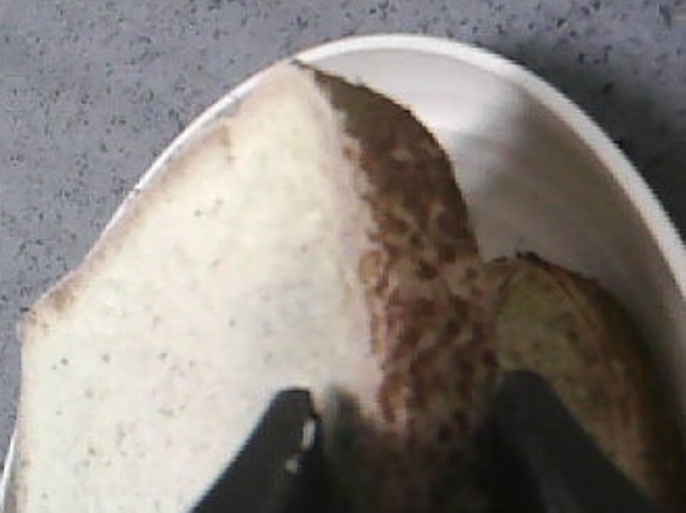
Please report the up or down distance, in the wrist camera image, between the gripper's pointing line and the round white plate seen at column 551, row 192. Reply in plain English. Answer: Estimate: 0.6 cm up.
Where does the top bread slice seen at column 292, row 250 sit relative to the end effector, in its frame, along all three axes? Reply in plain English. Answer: The move is 1.6 cm to the left, 1.8 cm up and 1.7 cm forward.
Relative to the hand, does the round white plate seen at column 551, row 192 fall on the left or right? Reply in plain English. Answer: The round white plate seen at column 551, row 192? right.
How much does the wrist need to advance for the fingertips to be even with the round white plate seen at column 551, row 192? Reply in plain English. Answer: About 7.0 cm along the axis.
